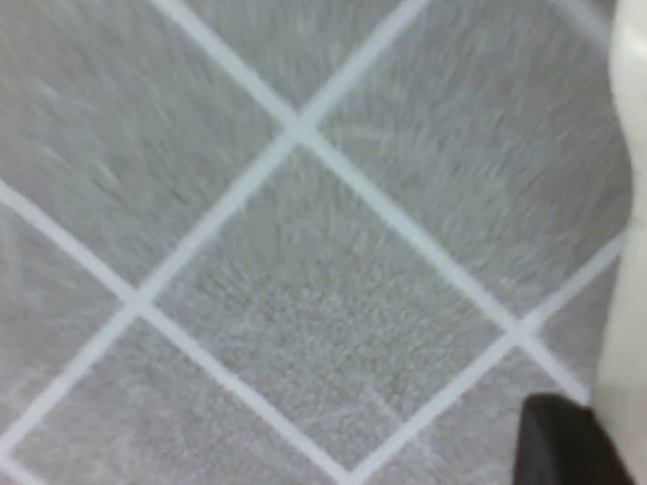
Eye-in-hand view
Can you estimate how far the spot at pixel (388, 473) is from the spot at pixel (76, 261), in millimeters? Answer in JSON.
=> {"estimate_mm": 66}
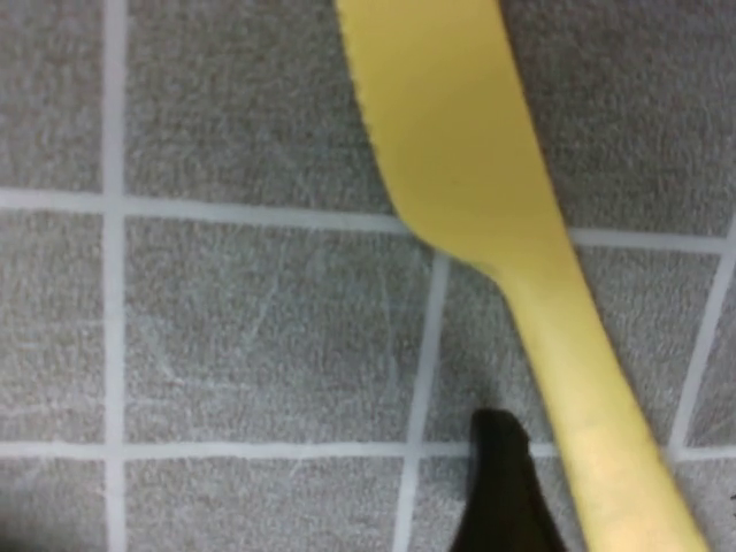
Can you estimate how far the knife at pixel (472, 194) is from the spot at pixel (392, 260), in millimeters? Answer in JSON.
=> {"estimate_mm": 17}
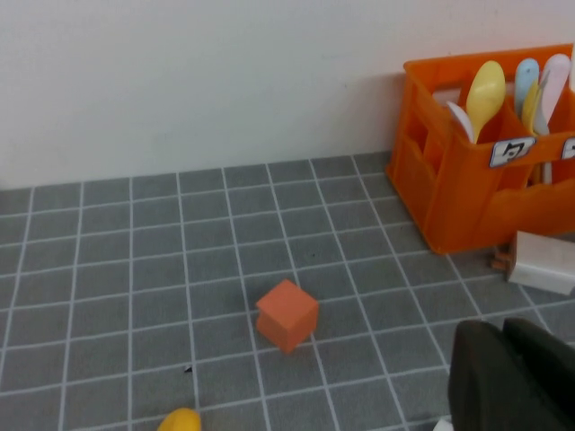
Can you estimate how far the orange cutlery holder at pixel (448, 207) is from the white block at pixel (544, 264), in millimeters? Answer in JSON.
=> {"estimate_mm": 98}
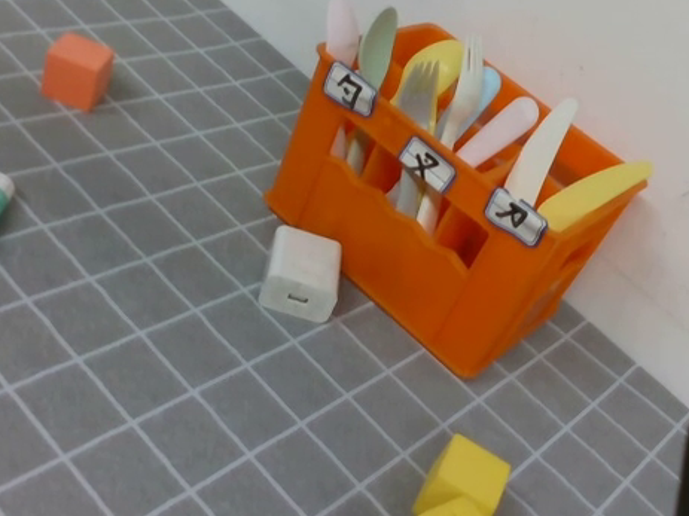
Can you estimate how far the spot at pixel (356, 311) is from the holder at pixel (438, 260), in millimeters? Answer in JSON.
=> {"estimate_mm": 68}
